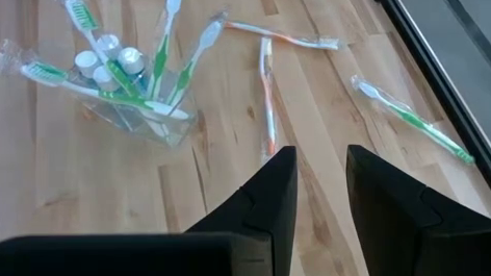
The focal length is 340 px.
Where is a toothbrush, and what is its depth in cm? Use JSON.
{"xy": [403, 111], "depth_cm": 47.6}
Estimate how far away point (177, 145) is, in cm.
42.5
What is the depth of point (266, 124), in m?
0.454
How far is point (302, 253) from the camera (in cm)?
38.2
